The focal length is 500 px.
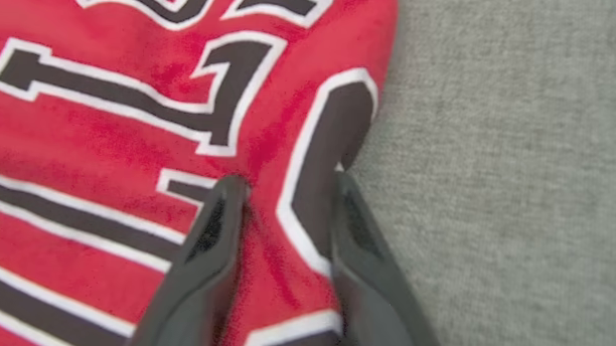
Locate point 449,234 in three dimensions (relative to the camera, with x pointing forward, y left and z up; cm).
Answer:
(9.2, -2.5, -1.1)

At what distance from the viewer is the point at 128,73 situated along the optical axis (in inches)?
4.09

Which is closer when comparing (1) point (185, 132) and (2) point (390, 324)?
(2) point (390, 324)

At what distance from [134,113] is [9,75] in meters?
0.028

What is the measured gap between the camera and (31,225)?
93mm

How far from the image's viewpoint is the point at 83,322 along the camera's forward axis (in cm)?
8.5

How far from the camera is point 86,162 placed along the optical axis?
3.77 inches

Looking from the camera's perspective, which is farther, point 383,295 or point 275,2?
point 275,2

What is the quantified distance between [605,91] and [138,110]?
9.3cm

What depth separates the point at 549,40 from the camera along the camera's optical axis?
10.8 centimetres

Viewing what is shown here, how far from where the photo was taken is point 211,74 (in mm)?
104

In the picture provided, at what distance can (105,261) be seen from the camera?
89 millimetres

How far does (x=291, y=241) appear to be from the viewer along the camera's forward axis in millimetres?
83

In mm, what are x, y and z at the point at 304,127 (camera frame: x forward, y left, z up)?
(93, 1, 9)

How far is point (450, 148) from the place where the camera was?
0.101 meters

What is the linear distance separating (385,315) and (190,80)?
6.4cm

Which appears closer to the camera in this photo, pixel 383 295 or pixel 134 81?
pixel 383 295

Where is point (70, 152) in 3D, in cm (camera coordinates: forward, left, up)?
(9.6, 4.8, 0.4)

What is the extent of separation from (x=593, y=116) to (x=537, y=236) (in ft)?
0.090

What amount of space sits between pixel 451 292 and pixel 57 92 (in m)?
0.086

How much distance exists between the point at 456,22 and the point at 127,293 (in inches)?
3.67
